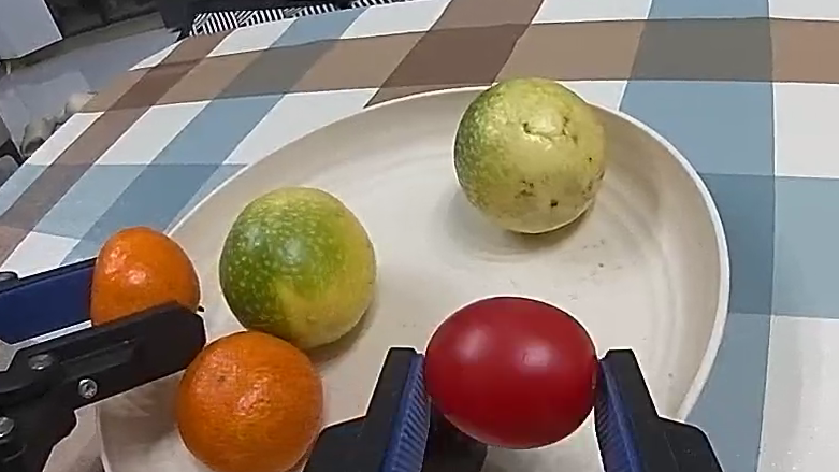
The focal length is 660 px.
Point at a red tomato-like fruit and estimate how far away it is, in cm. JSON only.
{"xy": [510, 369], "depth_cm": 10.8}
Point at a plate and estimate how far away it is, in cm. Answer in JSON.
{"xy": [641, 267], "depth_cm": 19.8}
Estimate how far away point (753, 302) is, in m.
0.184
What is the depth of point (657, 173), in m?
0.206
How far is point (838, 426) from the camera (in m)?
0.147
